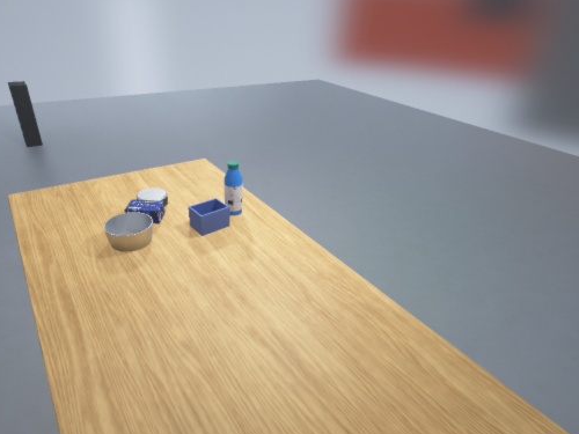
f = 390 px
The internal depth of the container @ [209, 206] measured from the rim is 5.5 cm.
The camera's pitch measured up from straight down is 60 degrees.
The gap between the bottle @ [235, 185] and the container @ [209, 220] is 2.9 cm.
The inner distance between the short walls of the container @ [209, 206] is 7.8 cm.
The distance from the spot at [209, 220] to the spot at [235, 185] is 12.7 cm.
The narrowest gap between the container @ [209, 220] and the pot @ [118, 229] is 9.6 cm.
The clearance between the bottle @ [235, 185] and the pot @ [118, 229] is 21.0 cm.
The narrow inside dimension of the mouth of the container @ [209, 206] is 5.6 cm.
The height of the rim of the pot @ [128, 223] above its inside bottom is 4.8 cm.
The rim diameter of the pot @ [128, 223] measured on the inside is 10.7 cm.
